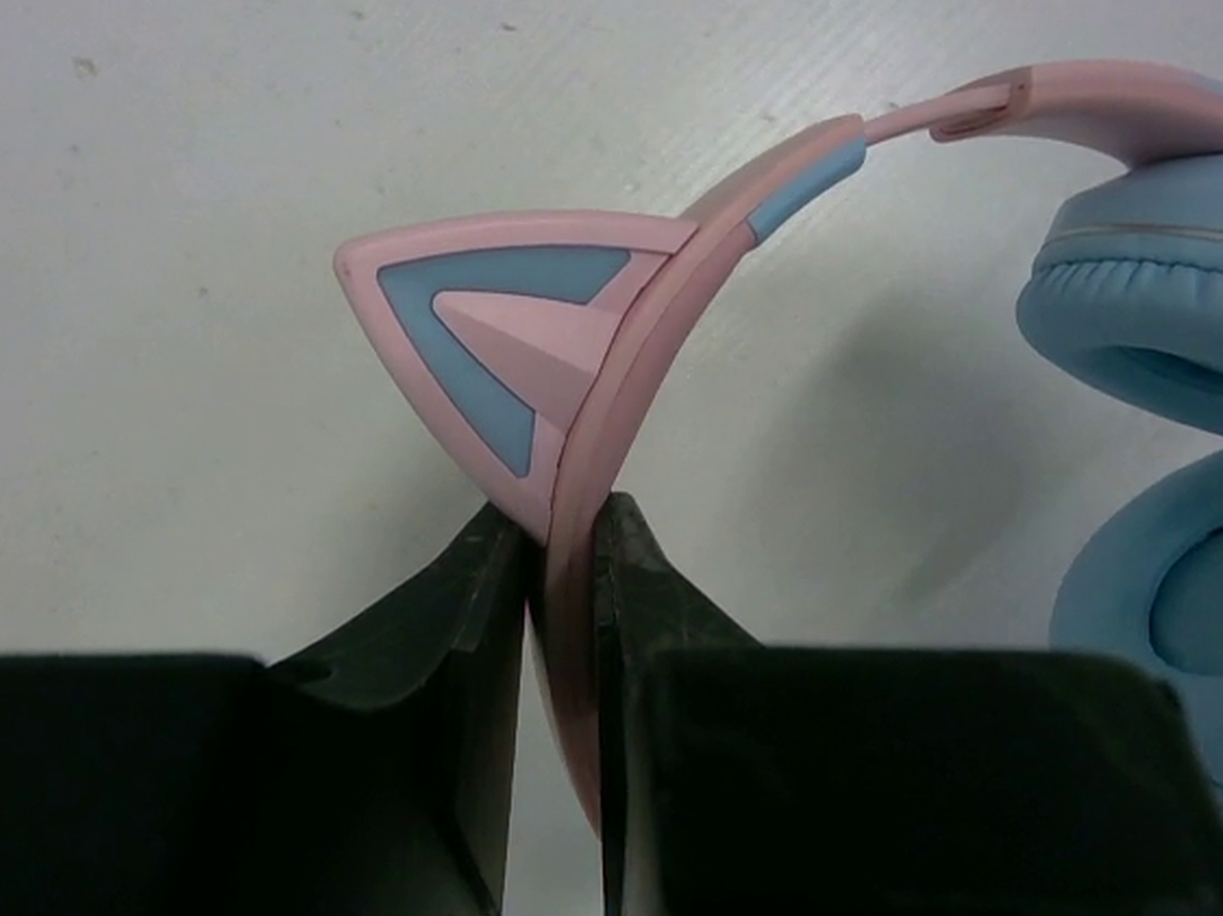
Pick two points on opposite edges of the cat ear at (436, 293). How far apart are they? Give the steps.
Real size: about 4.3 cm
Edges: (342, 247), (596, 371)
Size in pixels = sqrt((596 - 342)^2 + (371 - 247)^2) = 283 px
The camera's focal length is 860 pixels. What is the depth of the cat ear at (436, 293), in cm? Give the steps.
Depth = focal length * real size / size in pixels = 860 * 4.3 / 283 = 13.1 cm
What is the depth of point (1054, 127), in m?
0.148
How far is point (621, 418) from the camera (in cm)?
13.2
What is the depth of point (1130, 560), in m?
0.189
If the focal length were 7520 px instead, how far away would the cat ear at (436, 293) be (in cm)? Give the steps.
Depth = focal length * real size / size in pixels = 7520 * 4.3 / 283 = 114.3 cm
